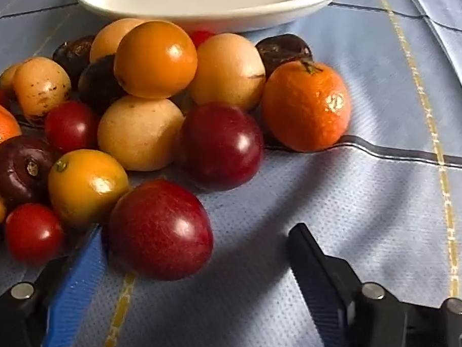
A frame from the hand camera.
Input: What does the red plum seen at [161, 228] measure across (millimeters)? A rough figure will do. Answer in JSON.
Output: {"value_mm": 42}
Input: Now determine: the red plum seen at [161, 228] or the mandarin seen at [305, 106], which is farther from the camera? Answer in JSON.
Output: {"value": "mandarin"}
